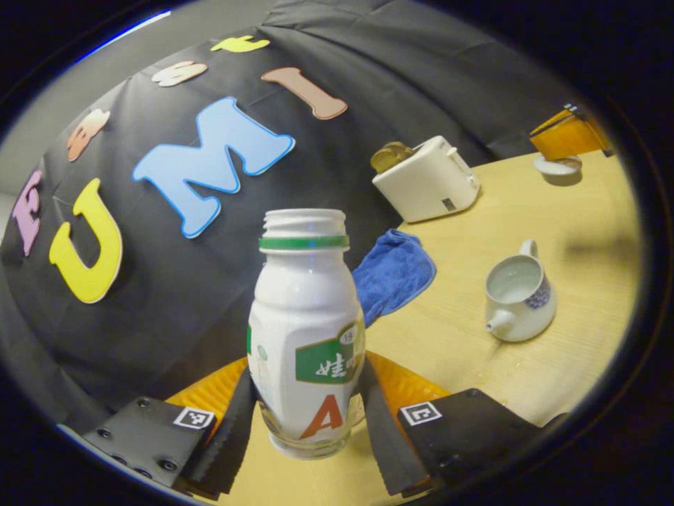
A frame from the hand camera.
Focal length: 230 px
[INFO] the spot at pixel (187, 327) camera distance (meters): 0.446
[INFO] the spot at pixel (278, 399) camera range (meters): 0.084
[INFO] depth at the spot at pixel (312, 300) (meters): 0.084
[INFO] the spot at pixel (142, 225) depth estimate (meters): 0.407
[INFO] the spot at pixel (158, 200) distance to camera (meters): 0.425
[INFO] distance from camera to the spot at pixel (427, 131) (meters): 0.654
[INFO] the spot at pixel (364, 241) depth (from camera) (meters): 0.600
